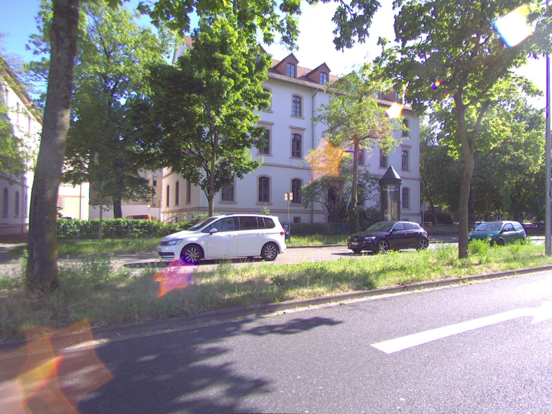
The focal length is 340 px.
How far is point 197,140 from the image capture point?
56.4ft

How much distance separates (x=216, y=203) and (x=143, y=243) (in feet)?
40.0

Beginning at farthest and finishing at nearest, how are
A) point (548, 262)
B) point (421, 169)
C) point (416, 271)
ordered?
point (421, 169), point (548, 262), point (416, 271)

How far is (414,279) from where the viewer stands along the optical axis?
7.19m

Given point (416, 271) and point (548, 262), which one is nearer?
point (416, 271)

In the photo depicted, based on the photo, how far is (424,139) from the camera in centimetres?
4211

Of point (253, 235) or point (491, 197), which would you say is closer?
point (253, 235)

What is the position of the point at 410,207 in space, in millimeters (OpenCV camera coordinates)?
(15546, 30, 39852)

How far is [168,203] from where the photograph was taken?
37314 millimetres

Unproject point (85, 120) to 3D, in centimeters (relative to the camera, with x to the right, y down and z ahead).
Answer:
(-854, -371, 1502)

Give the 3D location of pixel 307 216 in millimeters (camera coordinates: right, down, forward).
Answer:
(3000, 871, 32523)

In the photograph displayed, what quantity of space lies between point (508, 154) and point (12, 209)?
47465mm

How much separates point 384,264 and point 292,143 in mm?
29442

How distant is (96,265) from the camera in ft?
18.2

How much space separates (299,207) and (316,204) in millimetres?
1697

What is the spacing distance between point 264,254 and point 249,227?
1095mm

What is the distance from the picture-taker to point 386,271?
25.1 ft

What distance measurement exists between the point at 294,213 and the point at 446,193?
20593mm

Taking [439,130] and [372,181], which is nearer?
[439,130]

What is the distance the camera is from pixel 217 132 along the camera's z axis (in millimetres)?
17396

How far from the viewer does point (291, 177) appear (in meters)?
36.2

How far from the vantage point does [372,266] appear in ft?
27.6

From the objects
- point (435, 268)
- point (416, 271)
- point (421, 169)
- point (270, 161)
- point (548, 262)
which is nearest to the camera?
point (416, 271)
